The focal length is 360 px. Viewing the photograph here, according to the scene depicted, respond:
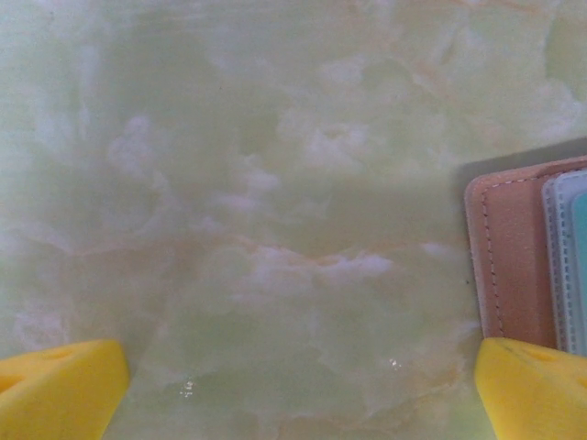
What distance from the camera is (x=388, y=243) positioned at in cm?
9.2

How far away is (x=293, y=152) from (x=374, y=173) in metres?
0.021

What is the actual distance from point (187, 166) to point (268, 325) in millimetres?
45

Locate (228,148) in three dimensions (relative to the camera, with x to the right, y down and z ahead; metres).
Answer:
(-0.016, -0.018, 0.090)

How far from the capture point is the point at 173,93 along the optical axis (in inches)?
3.48

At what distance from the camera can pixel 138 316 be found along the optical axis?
92 mm

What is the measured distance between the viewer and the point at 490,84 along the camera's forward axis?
0.293 feet

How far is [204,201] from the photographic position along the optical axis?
9.0cm

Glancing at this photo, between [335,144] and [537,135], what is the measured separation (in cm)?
5.2

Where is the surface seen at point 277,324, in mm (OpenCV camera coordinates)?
(-4, 27, 93)

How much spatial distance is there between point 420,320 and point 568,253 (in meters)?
0.040

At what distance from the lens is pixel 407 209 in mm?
91

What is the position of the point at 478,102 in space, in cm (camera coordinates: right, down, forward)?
(4.6, -2.9, 9.0)

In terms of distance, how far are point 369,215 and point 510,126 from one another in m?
0.042

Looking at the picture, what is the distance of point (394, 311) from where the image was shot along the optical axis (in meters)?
0.093

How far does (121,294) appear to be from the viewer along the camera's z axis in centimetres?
9.2

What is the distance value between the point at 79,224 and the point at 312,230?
0.059 m

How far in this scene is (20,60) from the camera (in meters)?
0.087
